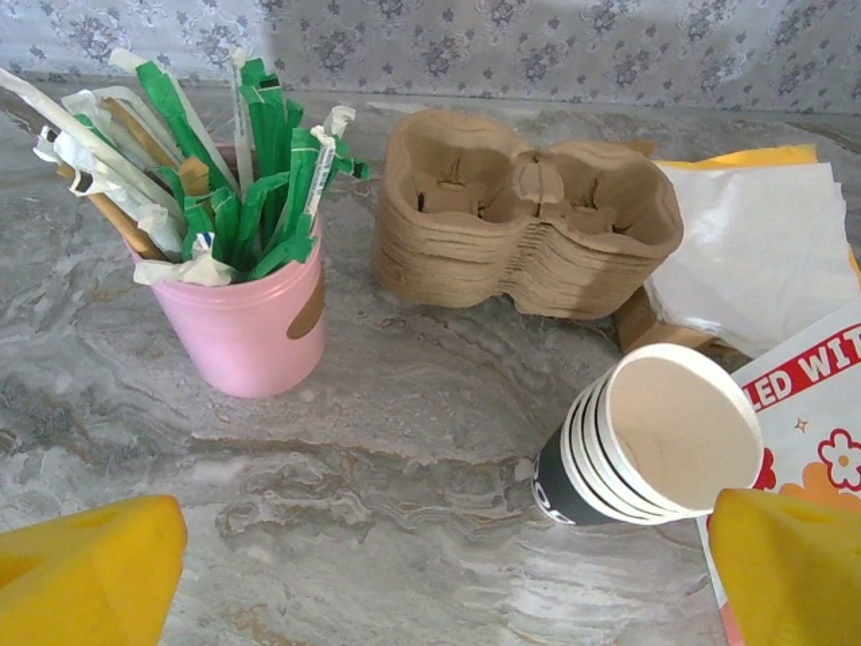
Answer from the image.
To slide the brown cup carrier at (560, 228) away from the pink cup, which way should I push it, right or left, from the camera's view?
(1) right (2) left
(1) right
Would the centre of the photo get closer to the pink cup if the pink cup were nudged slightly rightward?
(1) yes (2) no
(1) yes
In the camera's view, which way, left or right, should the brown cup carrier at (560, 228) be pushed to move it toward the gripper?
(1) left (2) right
(1) left
